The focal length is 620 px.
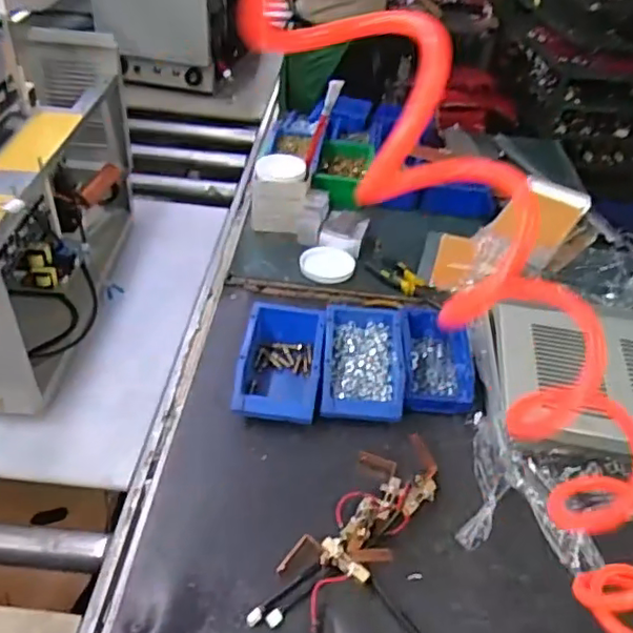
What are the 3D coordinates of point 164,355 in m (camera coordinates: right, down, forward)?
(-0.233, 0.061, 0.948)

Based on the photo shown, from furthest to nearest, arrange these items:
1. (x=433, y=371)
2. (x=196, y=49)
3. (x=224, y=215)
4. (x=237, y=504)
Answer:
(x=196, y=49) > (x=224, y=215) > (x=433, y=371) > (x=237, y=504)

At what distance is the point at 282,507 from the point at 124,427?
24.7 cm

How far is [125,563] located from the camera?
701 mm

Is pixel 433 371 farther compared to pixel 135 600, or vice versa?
pixel 433 371

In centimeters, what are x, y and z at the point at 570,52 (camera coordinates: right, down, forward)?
(96.4, -100.4, 234.3)

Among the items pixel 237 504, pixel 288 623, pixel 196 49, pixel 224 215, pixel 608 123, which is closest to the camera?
pixel 288 623

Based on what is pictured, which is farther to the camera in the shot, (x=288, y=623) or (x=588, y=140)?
(x=588, y=140)

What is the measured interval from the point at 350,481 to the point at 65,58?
85.8 cm

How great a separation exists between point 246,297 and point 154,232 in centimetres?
25.1

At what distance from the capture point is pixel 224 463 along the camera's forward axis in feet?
2.667

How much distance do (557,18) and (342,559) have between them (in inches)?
93.71

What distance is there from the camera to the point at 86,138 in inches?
47.56

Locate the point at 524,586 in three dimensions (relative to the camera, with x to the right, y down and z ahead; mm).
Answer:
(237, 308, 705)

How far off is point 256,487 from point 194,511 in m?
0.084

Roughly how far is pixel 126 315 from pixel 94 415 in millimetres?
197

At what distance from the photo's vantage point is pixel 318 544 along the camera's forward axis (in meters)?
0.707

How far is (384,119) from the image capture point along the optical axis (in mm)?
1519

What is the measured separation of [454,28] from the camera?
2.379m

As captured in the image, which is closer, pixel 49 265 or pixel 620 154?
pixel 49 265

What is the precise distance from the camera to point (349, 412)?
2.782 ft

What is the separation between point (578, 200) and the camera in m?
1.148

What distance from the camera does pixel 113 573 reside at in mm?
693
